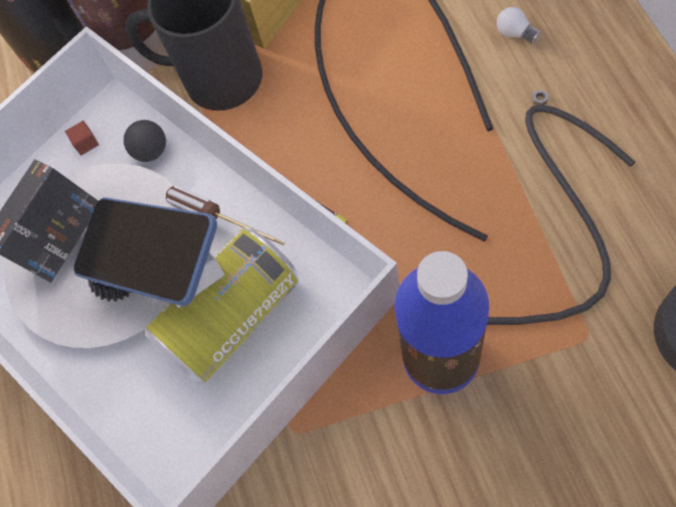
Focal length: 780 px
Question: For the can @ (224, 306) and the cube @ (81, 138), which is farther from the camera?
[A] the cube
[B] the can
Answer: [A] the cube

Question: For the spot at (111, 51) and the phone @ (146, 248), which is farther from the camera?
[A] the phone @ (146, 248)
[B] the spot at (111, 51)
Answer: [B] the spot at (111, 51)

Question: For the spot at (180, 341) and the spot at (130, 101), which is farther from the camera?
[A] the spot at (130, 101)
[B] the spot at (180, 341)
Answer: [A] the spot at (130, 101)

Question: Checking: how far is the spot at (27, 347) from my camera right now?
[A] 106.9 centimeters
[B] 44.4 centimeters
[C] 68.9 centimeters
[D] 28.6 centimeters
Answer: [C] 68.9 centimeters

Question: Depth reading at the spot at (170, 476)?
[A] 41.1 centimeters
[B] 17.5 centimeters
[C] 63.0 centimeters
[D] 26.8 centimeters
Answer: [C] 63.0 centimeters

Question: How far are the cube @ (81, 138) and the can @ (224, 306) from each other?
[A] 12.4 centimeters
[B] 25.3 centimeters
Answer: [B] 25.3 centimeters

